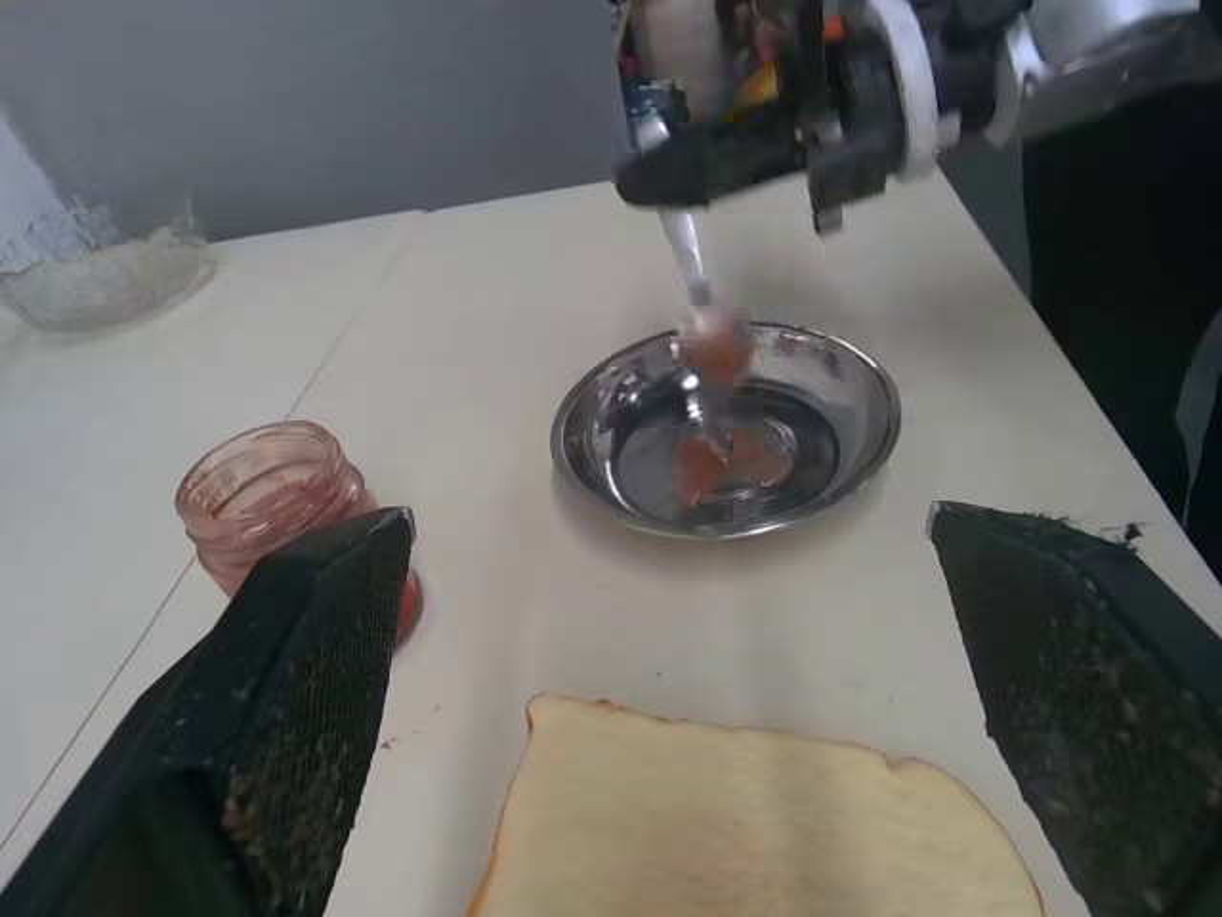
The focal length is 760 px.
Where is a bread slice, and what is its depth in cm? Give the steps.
Pixel: (638, 816)
Endpoints: (505, 806), (982, 806)
Apparent size = 982 - 505 = 477 px
Actual size ≈ 12.8 cm
Depth = focal length × actual size / apparent size = 760 × 12.8 / 477 = 20.4 cm
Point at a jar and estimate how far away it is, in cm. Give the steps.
Pixel: (277, 482)
Endpoints: (193, 539), (340, 451)
Apparent size = √((340 - 193)² + (539 - 451)²) = 171 px
Actual size ≈ 5.3 cm
Depth = focal length × actual size / apparent size = 760 × 5.3 / 171 = 23.6 cm
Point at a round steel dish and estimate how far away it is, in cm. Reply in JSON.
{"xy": [816, 396], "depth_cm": 32.8}
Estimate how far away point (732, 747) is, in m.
0.218
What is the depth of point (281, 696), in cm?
6.2
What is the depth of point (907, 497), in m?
0.284
